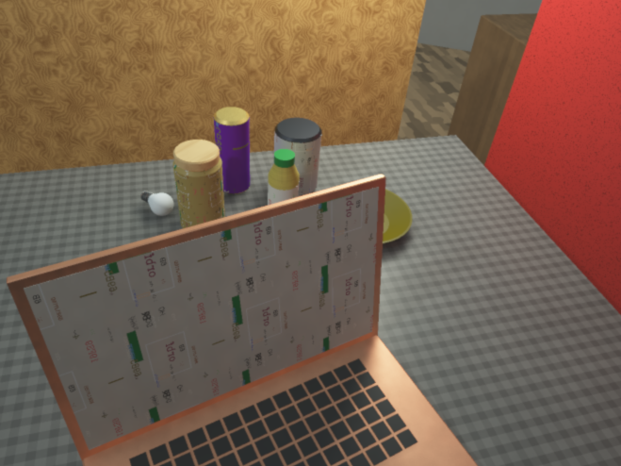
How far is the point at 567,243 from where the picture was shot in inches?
35.40

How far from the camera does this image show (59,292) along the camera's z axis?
389 mm

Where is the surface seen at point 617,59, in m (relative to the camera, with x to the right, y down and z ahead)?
(0.457, -0.258, 0.756)

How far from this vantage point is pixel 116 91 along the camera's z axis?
1046 millimetres

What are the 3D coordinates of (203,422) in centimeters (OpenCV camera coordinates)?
(-11.0, 19.4, 51.1)

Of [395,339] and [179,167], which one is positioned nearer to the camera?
[395,339]

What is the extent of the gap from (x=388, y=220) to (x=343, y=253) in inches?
11.33

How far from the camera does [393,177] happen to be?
2.920ft

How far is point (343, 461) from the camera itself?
19.34 inches

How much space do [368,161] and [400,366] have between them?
0.447 metres

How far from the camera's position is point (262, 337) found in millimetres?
518

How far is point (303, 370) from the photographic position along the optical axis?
0.566 metres

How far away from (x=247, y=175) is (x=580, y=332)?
1.722 ft

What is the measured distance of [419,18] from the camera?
111.7 cm

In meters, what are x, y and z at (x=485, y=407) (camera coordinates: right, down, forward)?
(0.195, 0.194, 0.561)

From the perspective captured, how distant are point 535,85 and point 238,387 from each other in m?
0.765

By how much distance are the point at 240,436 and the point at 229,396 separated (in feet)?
0.153

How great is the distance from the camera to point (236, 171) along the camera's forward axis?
0.788 meters

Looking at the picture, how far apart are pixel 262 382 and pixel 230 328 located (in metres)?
0.094
